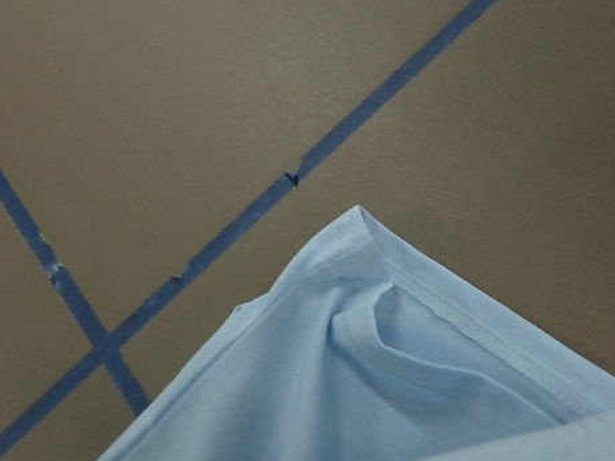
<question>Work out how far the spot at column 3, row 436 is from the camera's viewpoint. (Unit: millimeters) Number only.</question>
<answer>301</answer>
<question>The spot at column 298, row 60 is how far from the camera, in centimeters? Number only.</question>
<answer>34.4</answer>
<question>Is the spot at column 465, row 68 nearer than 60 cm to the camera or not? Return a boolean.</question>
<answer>True</answer>
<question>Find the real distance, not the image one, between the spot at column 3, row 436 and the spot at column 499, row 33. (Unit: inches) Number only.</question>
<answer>12.6</answer>
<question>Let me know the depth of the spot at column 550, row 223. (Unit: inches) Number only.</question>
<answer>10.6</answer>
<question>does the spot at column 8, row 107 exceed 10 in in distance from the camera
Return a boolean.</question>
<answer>True</answer>
